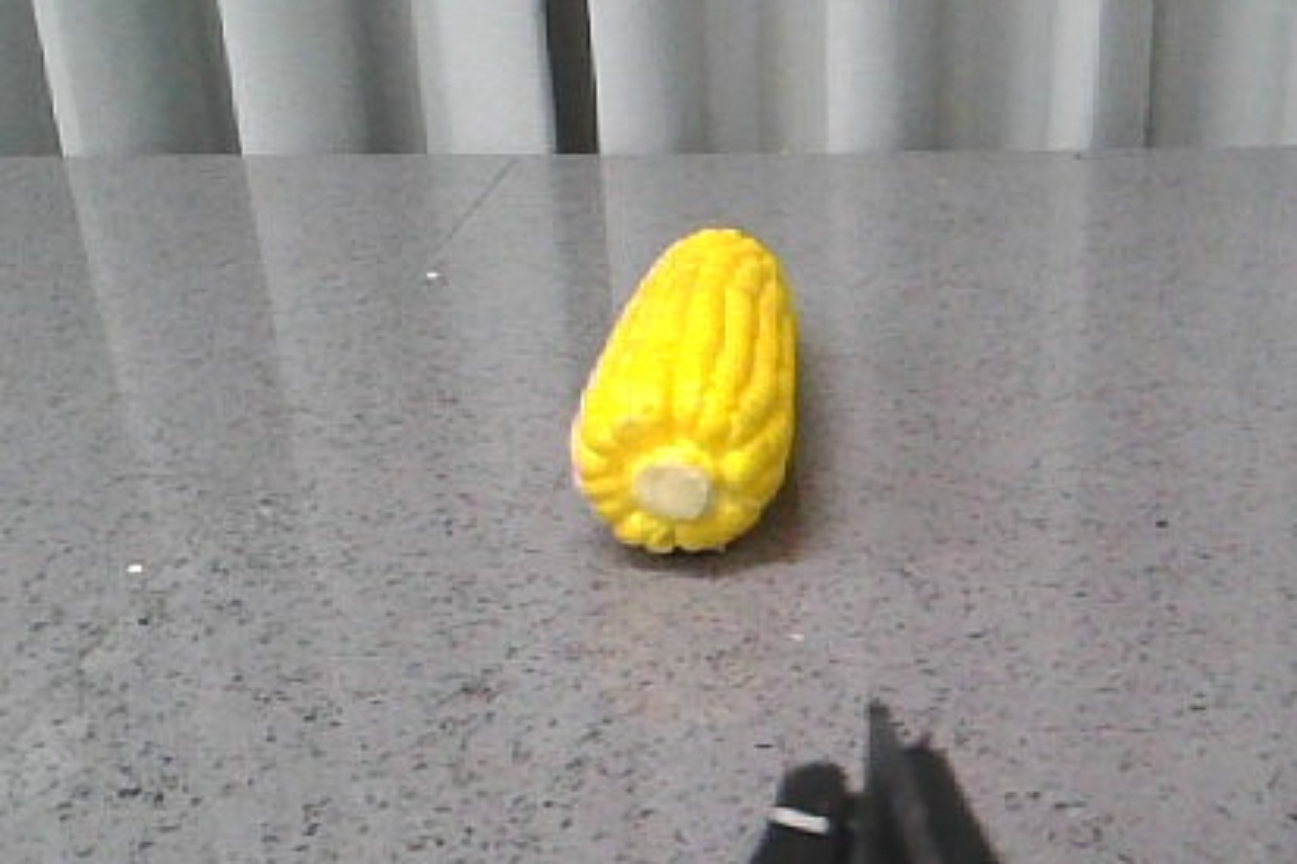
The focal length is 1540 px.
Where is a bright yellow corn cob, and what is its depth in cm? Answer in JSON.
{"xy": [689, 394], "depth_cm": 34.9}
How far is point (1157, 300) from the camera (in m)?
0.542
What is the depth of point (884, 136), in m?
0.753
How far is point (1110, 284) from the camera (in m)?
0.562
